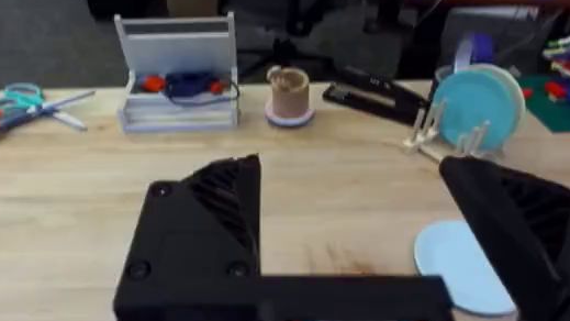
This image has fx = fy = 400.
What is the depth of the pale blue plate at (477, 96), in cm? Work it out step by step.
True span ≈ 10.9 cm
Opposite edges: (467, 71), (485, 149)
Span in pixels = √((485 − 467)² + (149 − 71)²) = 80 px
Depth = focal length × true span / span in pixels = 400 × 10.9 / 80 = 54.5 cm
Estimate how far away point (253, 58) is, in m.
2.517
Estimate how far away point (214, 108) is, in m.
0.644
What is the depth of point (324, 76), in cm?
236.5
